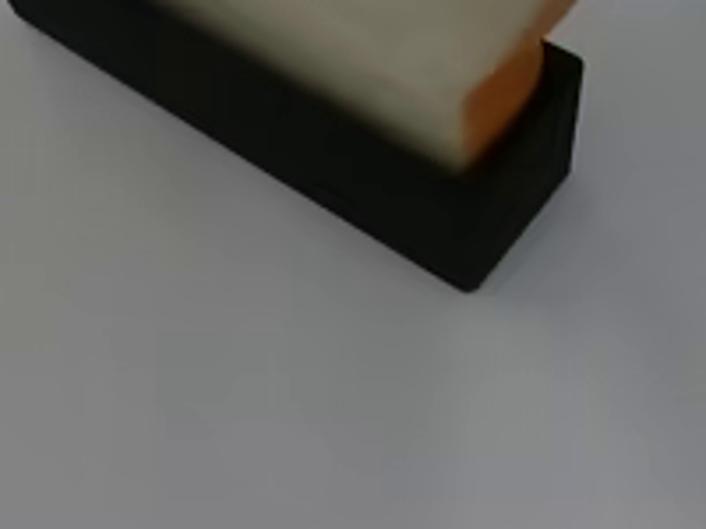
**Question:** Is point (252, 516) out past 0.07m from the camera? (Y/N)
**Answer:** Y

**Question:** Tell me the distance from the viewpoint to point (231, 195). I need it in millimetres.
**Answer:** 203mm

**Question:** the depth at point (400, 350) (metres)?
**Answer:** 0.184m

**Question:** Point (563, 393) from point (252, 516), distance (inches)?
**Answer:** 2.2in

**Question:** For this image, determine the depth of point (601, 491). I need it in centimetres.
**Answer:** 16.9cm

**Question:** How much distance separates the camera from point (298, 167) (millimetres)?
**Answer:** 192mm

